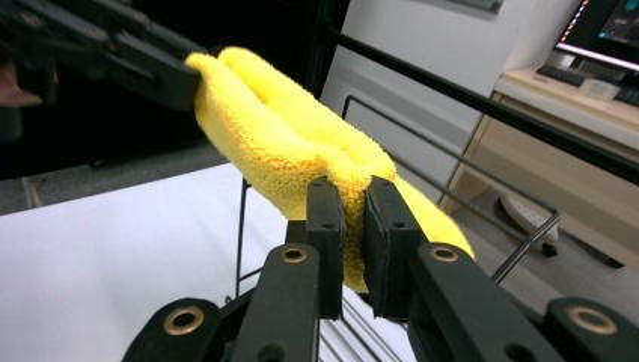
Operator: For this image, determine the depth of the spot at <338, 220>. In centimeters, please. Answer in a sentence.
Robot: The camera sees the spot at <338, 220> at a depth of 8.0 centimetres.
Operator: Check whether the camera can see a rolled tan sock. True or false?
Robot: false
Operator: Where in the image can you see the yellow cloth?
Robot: <294, 142>
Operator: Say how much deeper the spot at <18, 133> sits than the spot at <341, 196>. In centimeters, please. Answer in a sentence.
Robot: How much farther the spot at <18, 133> is than the spot at <341, 196> from the camera: 10.9 centimetres.
